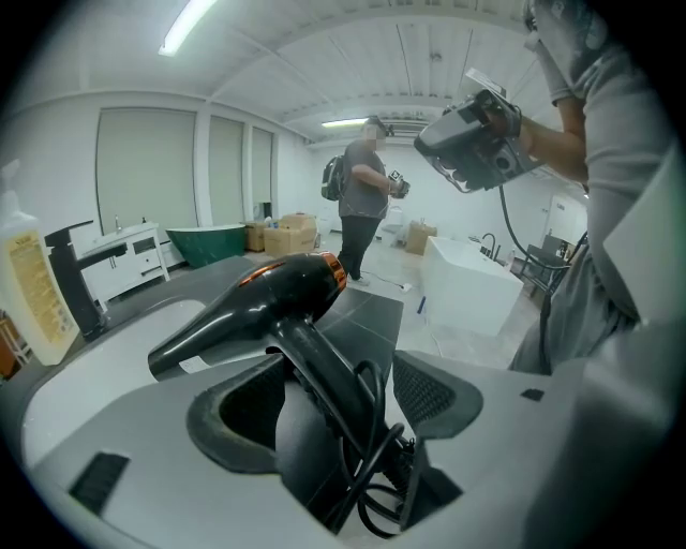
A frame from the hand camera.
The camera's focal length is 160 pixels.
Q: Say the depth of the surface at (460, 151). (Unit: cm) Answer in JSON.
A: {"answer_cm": 13.7}
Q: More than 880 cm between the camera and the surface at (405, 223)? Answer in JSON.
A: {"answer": false}
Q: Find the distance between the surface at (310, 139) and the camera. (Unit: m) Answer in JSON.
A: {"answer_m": 3.527}
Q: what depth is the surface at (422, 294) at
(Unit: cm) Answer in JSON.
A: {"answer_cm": 178.0}
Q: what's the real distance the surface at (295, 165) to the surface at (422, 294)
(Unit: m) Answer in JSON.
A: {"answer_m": 4.200}
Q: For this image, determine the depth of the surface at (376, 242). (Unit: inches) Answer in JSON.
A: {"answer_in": 153.9}
